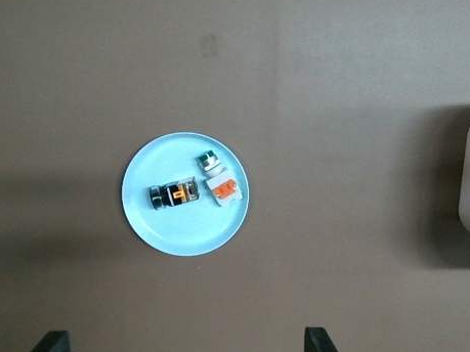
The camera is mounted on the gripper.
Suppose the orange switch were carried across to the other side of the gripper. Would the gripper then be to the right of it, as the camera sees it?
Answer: No.
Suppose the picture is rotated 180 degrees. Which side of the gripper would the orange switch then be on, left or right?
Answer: Right.
